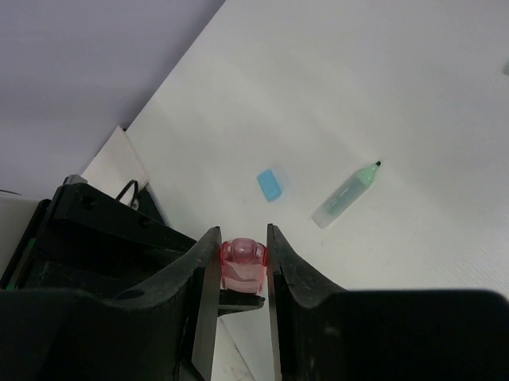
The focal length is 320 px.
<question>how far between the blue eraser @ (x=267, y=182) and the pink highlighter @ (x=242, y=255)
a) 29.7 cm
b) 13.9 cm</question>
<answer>a) 29.7 cm</answer>
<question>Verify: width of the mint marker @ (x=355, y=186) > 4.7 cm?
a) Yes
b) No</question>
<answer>b) No</answer>
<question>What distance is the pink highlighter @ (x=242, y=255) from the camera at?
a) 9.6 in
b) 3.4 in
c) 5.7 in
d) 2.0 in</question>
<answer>c) 5.7 in</answer>
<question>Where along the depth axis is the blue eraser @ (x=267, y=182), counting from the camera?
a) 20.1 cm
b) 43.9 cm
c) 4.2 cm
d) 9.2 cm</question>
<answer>b) 43.9 cm</answer>
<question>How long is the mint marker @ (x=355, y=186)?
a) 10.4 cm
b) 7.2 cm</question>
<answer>a) 10.4 cm</answer>
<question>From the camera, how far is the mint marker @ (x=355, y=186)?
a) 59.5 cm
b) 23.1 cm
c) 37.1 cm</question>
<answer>c) 37.1 cm</answer>
